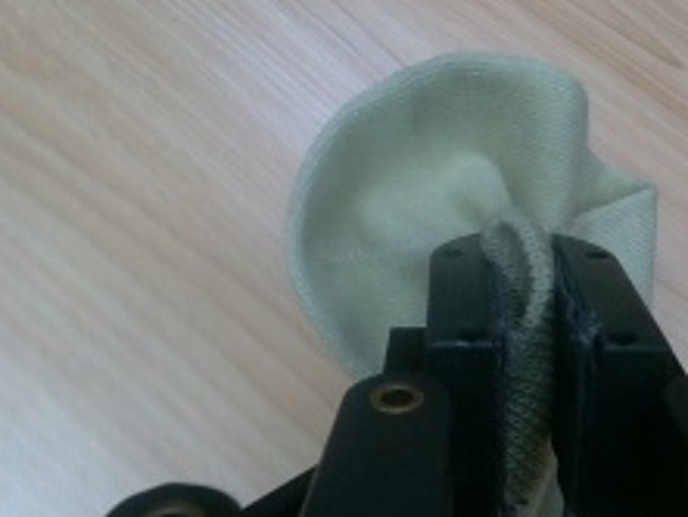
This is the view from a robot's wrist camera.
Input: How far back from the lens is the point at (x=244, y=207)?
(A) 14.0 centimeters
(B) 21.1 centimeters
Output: B
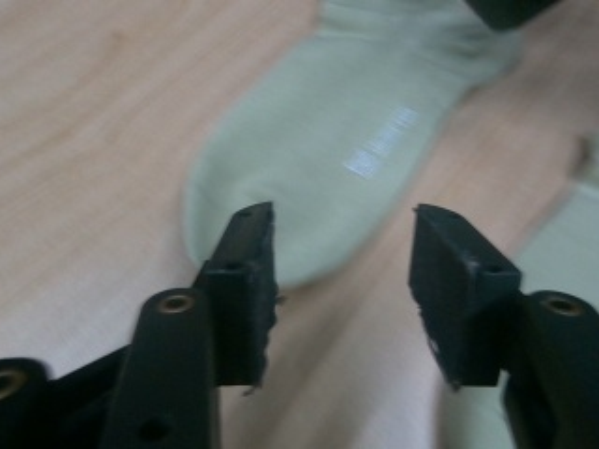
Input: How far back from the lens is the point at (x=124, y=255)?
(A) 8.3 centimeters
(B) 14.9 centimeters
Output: B
